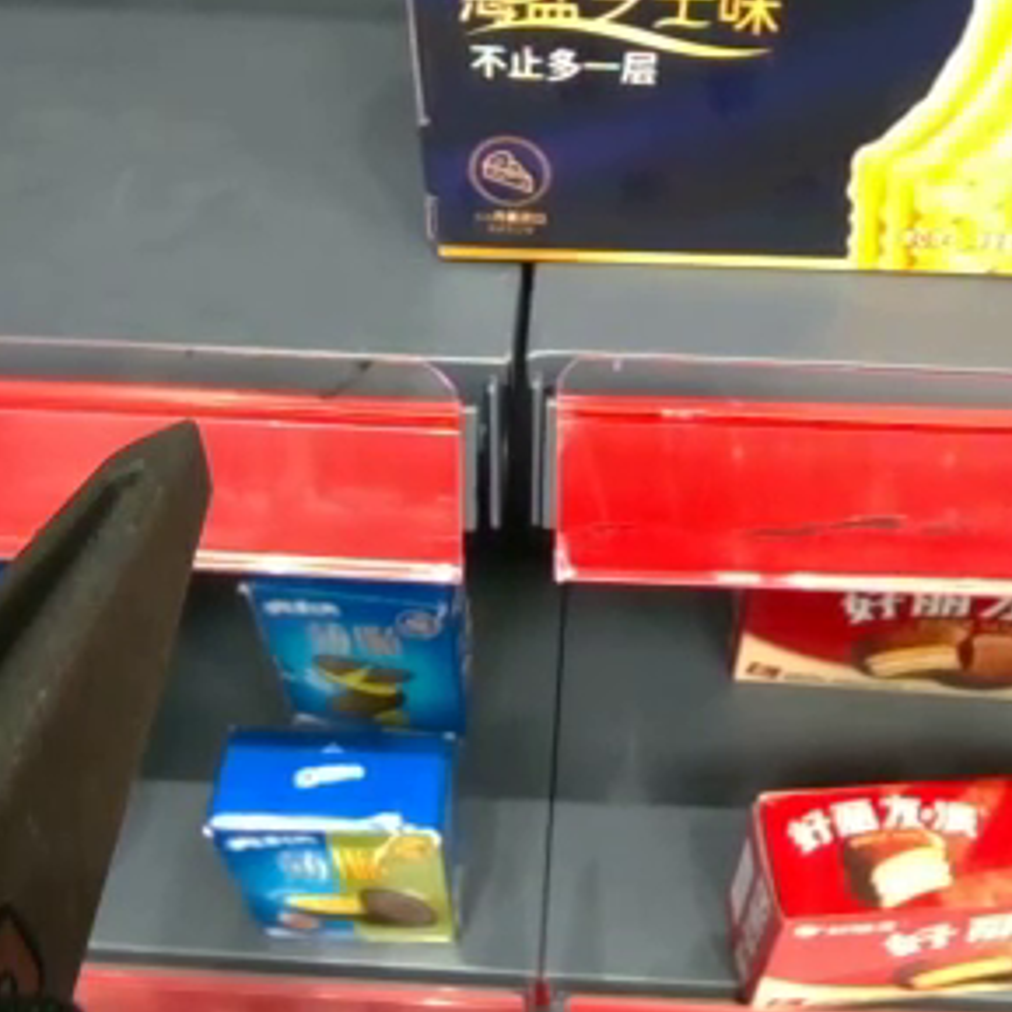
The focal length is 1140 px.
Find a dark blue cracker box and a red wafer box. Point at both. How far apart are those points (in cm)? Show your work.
Dark blue cracker box: pixel (334, 800), depth ≈ 46.5 cm
Red wafer box: pixel (954, 887), depth ≈ 47.0 cm
Gap across the image ≈ 25.8 cm
Depth gap = 47.0 - 46.5 = 0.5 cm
Straight-line distance = sqrt(gap across the image^2 + depth gap^2) = sqrt(25.8^2 + 0.5^2) = 25.8 cm
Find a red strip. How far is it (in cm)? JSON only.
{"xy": [712, 488], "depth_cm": 23.4}
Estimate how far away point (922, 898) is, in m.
0.468
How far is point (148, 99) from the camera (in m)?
0.293
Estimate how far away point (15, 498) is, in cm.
24.3
